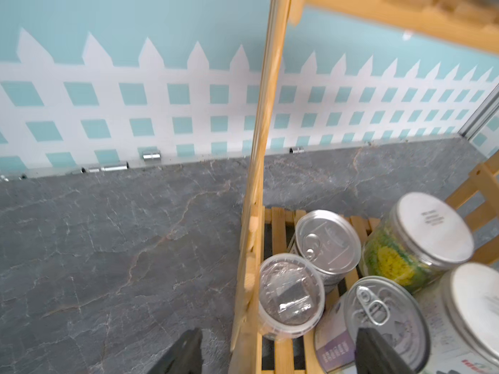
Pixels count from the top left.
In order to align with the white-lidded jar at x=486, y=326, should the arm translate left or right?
right
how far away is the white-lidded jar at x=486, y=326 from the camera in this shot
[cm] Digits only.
19.6
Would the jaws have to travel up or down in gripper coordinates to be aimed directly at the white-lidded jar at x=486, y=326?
down
